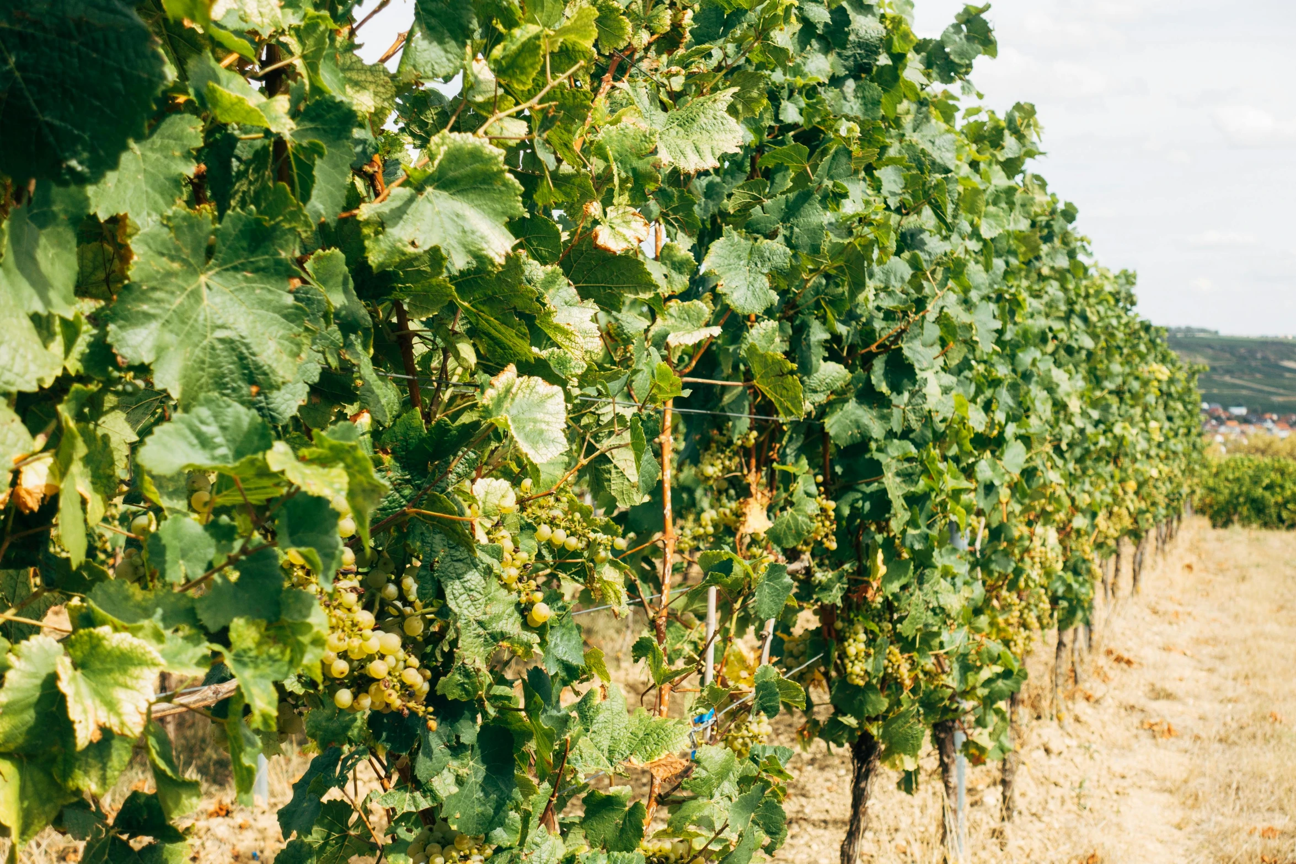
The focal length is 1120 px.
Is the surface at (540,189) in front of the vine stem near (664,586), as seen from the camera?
yes
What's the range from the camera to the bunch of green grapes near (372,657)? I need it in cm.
Maybe 80.6 cm.
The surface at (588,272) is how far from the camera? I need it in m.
I'd estimate 1.037 m.
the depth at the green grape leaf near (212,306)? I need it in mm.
I'd estimate 671 mm.
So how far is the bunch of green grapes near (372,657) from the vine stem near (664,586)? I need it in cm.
Around 62.7 cm.
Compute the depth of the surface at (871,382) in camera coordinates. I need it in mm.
That's 1826 mm.
